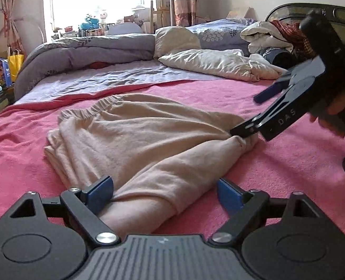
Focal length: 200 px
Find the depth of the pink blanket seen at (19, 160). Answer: The estimated depth of the pink blanket seen at (19, 160) from the camera is 0.190 m.
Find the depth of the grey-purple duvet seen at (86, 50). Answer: The estimated depth of the grey-purple duvet seen at (86, 50) from the camera is 0.813 m.
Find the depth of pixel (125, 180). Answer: The estimated depth of pixel (125, 180) from the camera is 0.155 m.
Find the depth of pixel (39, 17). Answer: The estimated depth of pixel (39, 17) from the camera is 1.559 m.
